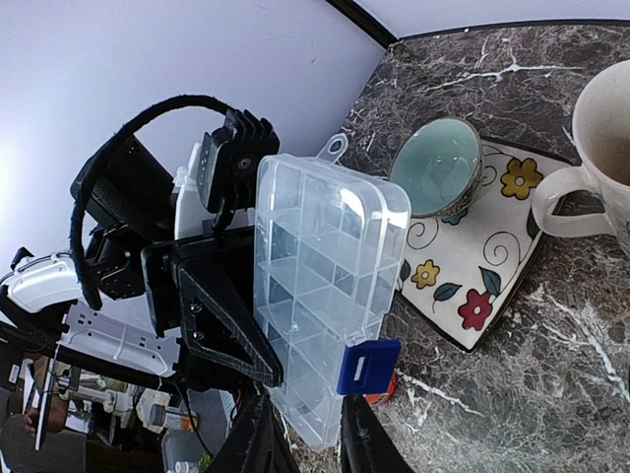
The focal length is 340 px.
how far sideways is the square flowered tray @ <465, 266> from the tool tip
Measure in m.
Answer:
Right: 0.162 m
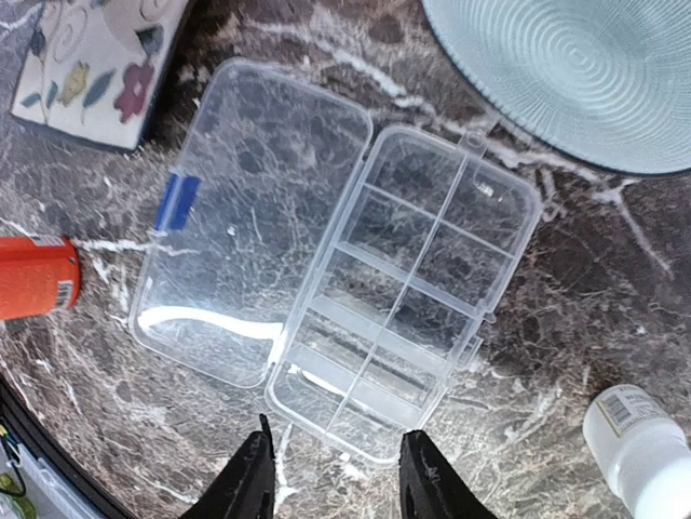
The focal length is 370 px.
how far sideways is the bottle @ <39, 267> from the tool tip
Measure in m.
Answer:
Left: 0.185 m
